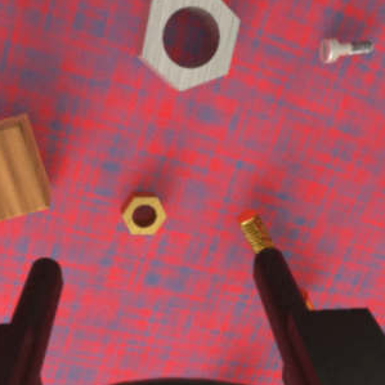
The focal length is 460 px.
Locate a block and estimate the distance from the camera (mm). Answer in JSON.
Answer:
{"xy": [7, 168], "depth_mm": 181}

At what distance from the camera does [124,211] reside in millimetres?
218

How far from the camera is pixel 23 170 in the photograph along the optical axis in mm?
183

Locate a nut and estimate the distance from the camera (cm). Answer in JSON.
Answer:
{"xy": [147, 223], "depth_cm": 22.7}

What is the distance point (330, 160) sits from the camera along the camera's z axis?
0.819 ft

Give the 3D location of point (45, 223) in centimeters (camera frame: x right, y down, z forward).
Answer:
(-7.2, 1.5, 21.9)

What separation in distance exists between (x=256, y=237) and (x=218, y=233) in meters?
0.022

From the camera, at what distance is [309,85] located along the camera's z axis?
233 mm

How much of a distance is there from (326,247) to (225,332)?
0.076 metres

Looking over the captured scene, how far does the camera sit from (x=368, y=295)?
11.25 inches

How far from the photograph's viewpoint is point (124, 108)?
8.36 inches

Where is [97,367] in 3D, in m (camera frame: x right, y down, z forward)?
(-0.054, 0.098, 0.253)

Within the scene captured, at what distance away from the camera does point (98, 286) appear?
237mm

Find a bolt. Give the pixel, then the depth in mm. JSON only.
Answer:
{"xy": [341, 49], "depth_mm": 222}

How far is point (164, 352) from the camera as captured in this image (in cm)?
26.1
